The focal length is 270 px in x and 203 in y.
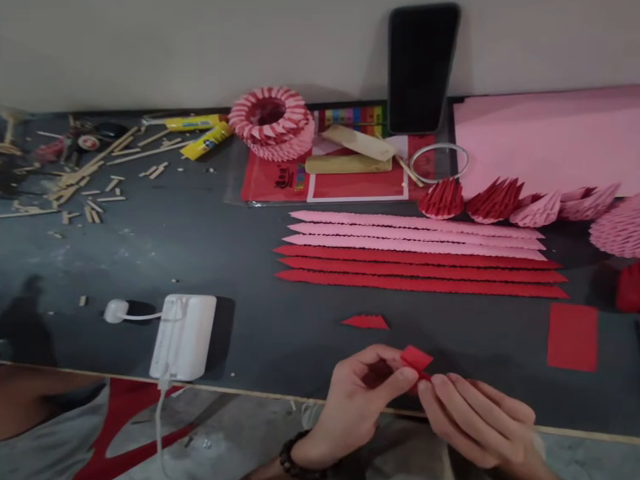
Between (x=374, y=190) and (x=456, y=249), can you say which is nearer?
(x=456, y=249)

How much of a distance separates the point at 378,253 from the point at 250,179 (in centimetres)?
26.7

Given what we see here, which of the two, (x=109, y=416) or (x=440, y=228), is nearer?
(x=440, y=228)

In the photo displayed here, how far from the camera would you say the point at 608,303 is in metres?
0.27

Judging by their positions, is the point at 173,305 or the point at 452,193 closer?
the point at 452,193

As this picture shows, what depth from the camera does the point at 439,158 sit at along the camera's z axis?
0.40 m

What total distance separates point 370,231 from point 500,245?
0.18 meters

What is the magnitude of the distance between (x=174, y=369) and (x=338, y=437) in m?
0.26

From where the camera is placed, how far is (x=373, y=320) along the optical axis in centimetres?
33.8

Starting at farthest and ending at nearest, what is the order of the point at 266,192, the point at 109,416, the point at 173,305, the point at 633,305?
the point at 109,416 > the point at 266,192 > the point at 173,305 > the point at 633,305

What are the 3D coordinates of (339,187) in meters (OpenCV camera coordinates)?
(0.034, -0.106, 0.425)

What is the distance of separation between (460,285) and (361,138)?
322 millimetres

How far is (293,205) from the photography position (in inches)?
17.06

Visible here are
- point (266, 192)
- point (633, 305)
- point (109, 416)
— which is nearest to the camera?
point (633, 305)

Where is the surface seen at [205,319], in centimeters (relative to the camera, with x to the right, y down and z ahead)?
(-16.2, 15.3, 39.8)

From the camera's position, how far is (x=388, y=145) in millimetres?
410

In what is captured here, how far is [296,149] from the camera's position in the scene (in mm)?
440

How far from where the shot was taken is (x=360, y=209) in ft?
1.31

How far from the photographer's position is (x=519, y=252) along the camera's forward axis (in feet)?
1.02

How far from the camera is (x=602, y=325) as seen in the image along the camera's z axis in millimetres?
264

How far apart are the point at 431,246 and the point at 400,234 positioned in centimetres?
5.0

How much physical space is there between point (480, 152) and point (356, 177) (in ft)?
0.60

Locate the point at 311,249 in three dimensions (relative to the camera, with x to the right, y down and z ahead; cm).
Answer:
(-1.0, 1.9, 39.9)
